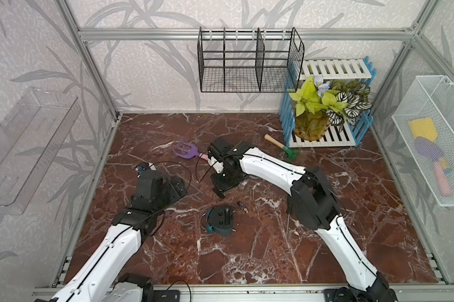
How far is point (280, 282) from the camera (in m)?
0.79
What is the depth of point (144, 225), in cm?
59.2
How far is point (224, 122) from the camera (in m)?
1.20
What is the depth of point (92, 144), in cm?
110.4
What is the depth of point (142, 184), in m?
0.64
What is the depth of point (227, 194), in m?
0.97
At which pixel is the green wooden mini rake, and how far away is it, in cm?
(291, 154), 108.8 cm
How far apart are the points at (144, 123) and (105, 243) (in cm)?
73.6
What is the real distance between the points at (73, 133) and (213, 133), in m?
0.53
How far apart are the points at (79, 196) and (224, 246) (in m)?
0.58
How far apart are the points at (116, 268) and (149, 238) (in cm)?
38.0
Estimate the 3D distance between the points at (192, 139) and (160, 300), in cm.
58.5
